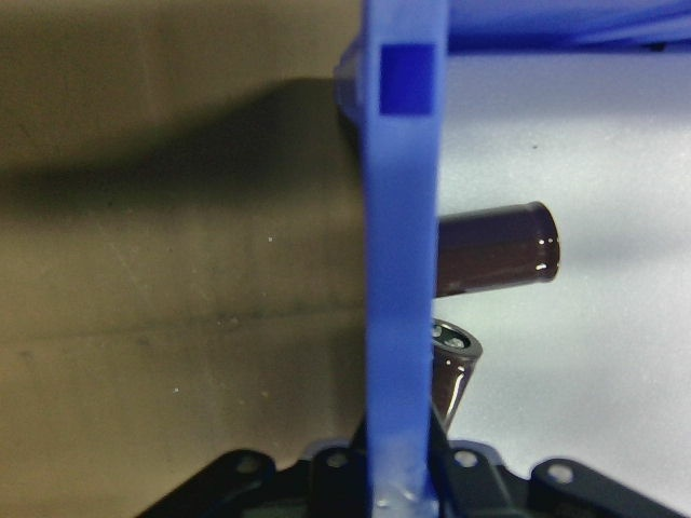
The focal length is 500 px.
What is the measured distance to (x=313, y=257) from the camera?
25.9 centimetres

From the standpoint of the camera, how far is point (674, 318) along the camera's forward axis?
11.54 inches

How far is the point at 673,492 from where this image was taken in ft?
1.11

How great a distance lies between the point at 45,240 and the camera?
235 millimetres

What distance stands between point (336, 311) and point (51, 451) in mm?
175

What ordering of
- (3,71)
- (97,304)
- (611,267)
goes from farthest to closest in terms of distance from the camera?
(611,267), (97,304), (3,71)

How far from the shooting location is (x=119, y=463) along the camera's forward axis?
0.927ft

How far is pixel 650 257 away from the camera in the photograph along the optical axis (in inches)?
10.94

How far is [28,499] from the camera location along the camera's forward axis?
281mm

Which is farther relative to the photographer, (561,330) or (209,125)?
(561,330)

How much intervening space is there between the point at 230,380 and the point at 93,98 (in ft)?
0.51

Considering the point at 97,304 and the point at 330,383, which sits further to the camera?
the point at 330,383

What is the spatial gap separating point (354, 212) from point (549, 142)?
4.01 inches

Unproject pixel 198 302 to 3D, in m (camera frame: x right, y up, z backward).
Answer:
(-0.078, -0.022, -0.257)

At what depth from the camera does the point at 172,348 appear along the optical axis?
26.3 centimetres

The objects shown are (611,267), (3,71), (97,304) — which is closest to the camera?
(3,71)

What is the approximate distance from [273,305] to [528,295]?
139 millimetres

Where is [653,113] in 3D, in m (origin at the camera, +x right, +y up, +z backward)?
(0.152, 0.073, -0.250)

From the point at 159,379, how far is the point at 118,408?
0.094 ft

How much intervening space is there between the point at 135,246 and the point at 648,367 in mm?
301

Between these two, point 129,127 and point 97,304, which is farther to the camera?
point 97,304

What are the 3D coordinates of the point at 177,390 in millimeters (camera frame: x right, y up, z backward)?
(-94, -71, -272)

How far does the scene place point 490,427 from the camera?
4.99 inches
